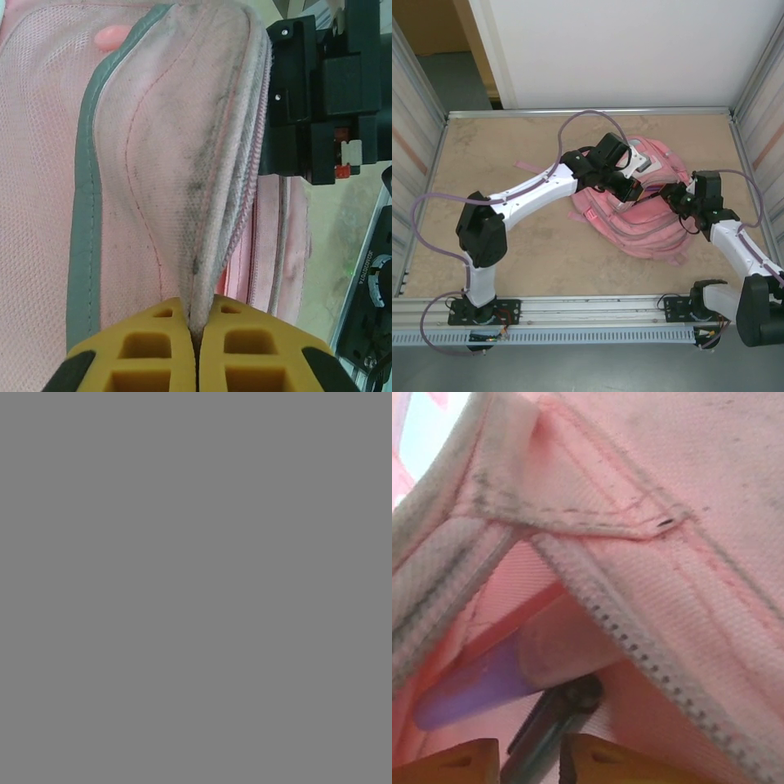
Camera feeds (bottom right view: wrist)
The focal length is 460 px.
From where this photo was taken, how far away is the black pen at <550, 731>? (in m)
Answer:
Approximately 0.11 m
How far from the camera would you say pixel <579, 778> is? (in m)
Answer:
Approximately 0.07 m
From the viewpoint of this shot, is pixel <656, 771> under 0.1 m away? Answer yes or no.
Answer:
Yes
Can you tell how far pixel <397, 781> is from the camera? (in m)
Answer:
Approximately 0.07 m
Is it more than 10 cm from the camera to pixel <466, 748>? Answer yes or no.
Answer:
No
